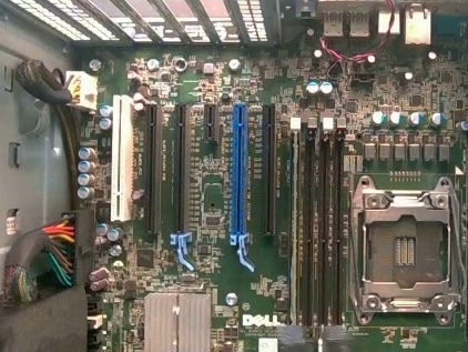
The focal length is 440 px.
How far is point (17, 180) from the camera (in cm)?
25.6
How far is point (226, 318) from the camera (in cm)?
30.8
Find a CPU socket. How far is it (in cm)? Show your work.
Pixel: (405, 250)
Endpoints: (406, 312), (408, 189)
Span in the image = √((408 − 406)² + (312 − 189)²) = 123 px
Real span ≈ 8.5 cm
Depth = focal length × real span ÷ span in the image = 440 × 8.5 ÷ 123 = 30.4 cm
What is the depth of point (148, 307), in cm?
29.9
